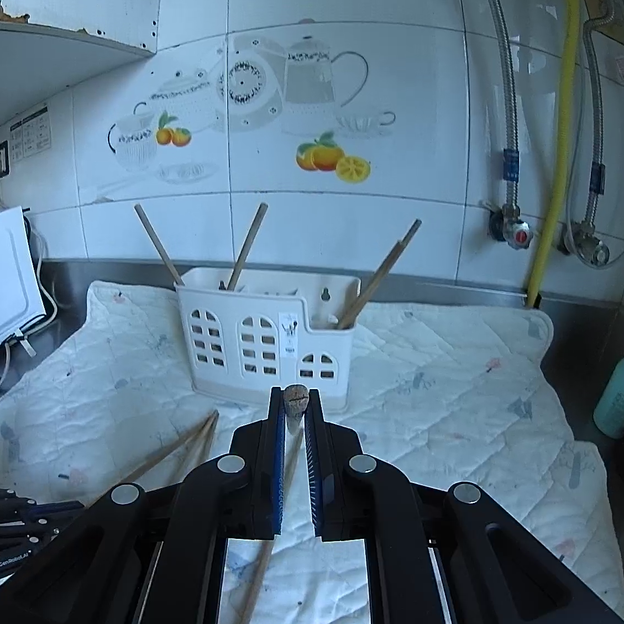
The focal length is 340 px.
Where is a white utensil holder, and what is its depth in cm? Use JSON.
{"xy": [264, 335], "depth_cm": 34.5}
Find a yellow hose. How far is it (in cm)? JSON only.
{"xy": [553, 213], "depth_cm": 33.9}
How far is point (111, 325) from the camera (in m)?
0.558
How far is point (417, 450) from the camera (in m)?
0.314
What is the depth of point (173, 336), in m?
0.529
